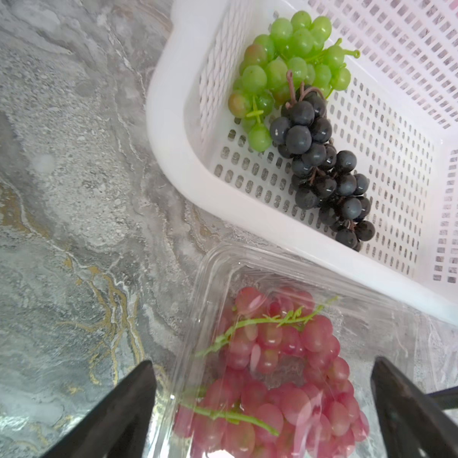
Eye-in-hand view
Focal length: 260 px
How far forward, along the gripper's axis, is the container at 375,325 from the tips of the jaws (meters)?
0.14m
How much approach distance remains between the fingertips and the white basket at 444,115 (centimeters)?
29cm
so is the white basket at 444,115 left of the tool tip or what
No
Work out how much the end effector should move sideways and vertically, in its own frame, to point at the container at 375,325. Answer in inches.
Right: 5in, down: 5in
